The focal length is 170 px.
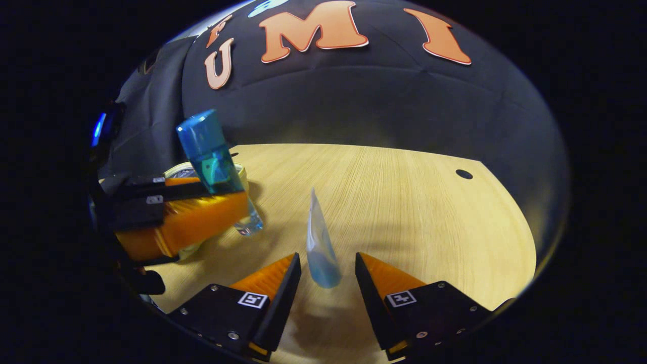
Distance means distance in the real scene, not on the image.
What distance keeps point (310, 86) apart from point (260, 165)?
1.010 feet

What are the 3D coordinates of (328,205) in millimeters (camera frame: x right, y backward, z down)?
(4, -272, 37)

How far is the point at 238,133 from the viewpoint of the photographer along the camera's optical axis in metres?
0.611

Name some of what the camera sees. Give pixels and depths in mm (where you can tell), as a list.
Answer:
- wooden tabletop (404,202): 256 mm
- small tube (319,242)
- bottle (210,151)

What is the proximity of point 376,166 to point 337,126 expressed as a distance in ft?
0.654

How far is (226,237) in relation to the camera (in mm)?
218

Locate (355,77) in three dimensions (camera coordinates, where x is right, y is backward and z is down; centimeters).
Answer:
(7.7, -32.5, -32.6)

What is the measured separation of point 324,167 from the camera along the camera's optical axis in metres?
0.392

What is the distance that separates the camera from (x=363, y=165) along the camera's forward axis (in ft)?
1.246

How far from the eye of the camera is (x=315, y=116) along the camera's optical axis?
460mm

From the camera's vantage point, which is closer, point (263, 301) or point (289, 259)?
point (263, 301)

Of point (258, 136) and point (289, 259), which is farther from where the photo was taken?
point (258, 136)

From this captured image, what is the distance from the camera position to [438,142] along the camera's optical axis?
372 mm

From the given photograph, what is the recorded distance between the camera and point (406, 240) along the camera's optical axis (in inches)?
7.50

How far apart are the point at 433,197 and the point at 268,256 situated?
11.82 inches

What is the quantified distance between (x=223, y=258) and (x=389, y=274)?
22.6cm

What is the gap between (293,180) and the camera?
354mm

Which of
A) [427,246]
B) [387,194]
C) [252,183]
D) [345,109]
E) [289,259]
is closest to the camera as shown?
[289,259]
